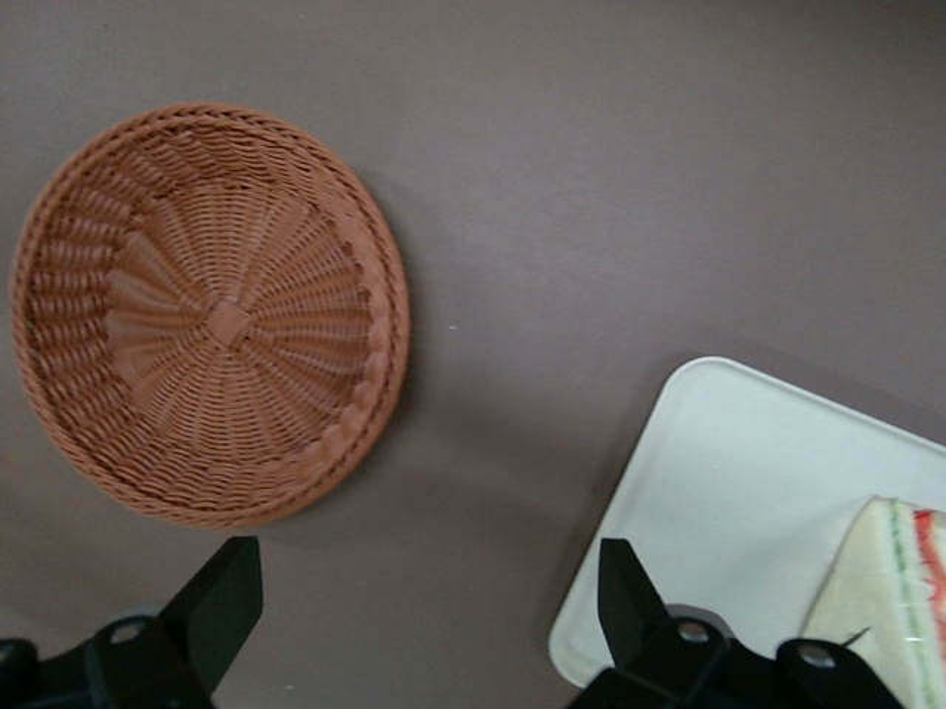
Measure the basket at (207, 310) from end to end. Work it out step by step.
True size ≈ 28.9 cm
Opposite edges: (211, 105), (211, 526)
Size in pixels = 526 - 105 = 421 px
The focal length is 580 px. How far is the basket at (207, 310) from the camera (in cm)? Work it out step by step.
Depth = focal length · true size / size in pixels = 580 · 28.9 / 421 = 39.8 cm
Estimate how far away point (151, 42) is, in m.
0.436
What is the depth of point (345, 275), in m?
0.418
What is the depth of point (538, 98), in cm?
40.3
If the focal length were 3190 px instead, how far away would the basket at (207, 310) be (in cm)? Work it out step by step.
Depth = focal length · true size / size in pixels = 3190 · 28.9 / 421 = 219.0 cm
